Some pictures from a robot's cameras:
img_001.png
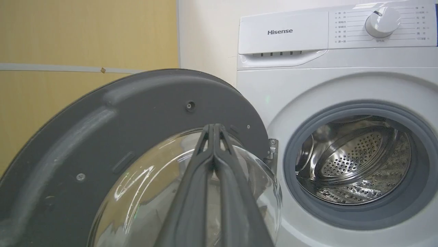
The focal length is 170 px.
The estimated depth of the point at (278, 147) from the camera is 18in.
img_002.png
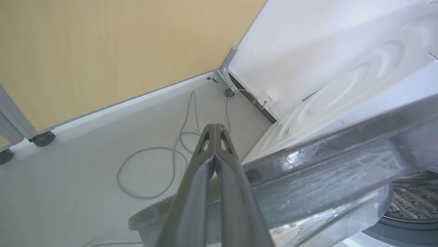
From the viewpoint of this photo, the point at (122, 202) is 23in away.
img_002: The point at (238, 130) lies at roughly 40in from the camera.
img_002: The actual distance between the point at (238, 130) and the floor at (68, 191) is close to 31in.
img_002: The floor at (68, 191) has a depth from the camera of 21in.
